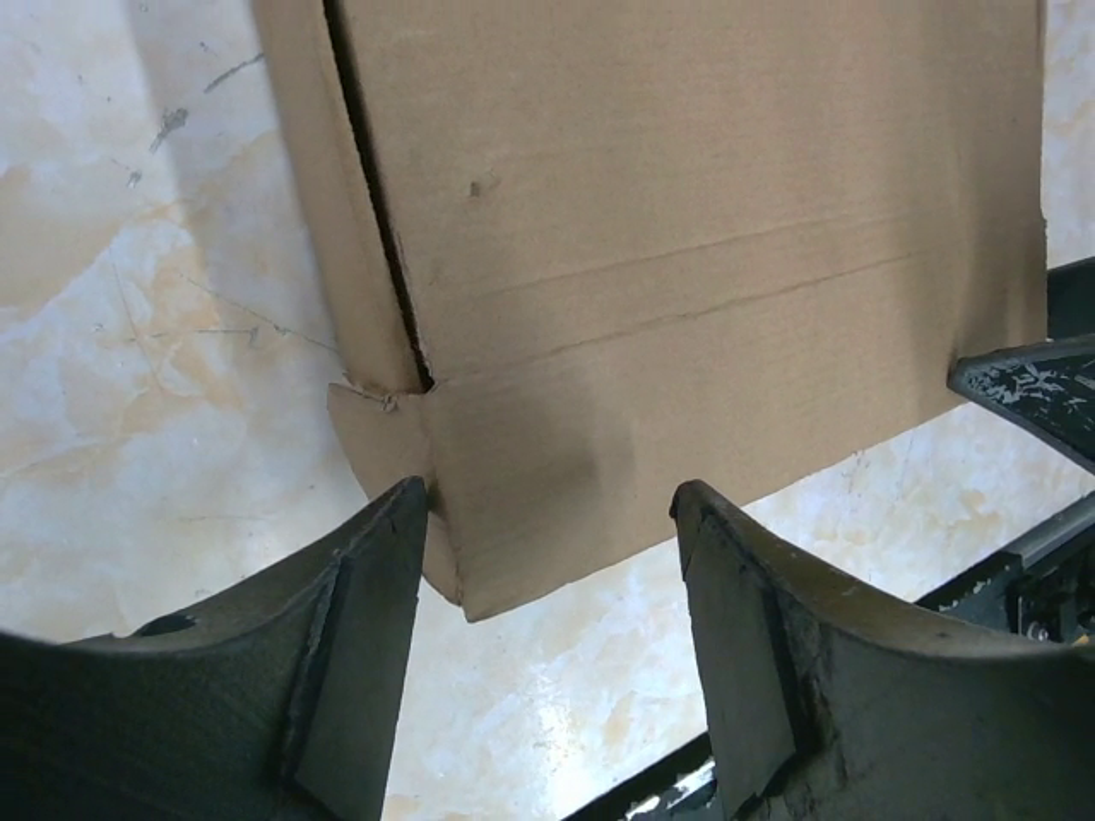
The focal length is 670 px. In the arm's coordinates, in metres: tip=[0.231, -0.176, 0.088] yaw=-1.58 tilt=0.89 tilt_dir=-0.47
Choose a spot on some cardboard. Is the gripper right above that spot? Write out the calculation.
Cardboard: pixel (618, 230)
Going straight down, the gripper lands at: (547, 491)
Offset right in the picture ≈ 0.019 m
Offset up in the picture ≈ 0.060 m
Picture right, in the arm's axes = (cos(yaw), sin(yaw)) = (cos(-1.58), sin(-1.58)) = (-0.009, -1.000)
Picture up, in the arm's axes = (-sin(yaw), cos(yaw)) = (1.000, -0.009)
Move = offset right × picture right + offset up × picture up = 0.019 × (-0.009, -1.000) + 0.060 × (1.000, -0.009) = (0.060, -0.020) m
New position = tip + move = (0.231, -0.176) + (0.060, -0.020) = (0.291, -0.196) m
Distance to move = √(0.060² + (-0.020)²) = 0.063 m
Lined up (within 0.02 m)? 0.063 ≥ 0.02, so no
